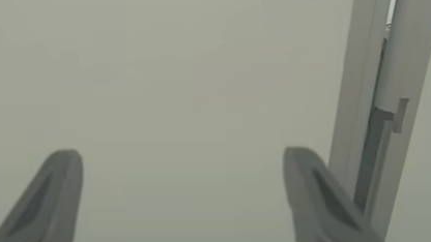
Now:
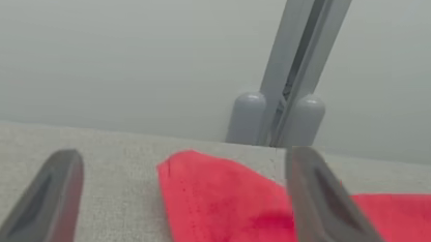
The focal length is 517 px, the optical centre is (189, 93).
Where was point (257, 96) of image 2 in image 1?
out of view
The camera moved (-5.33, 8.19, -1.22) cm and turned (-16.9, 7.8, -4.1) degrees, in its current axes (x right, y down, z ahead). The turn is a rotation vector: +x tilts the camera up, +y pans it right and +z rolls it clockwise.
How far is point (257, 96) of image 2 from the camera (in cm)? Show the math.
Same point in image 1: out of view, so can't triangulate
Depth by eye ≈ 62.2 cm
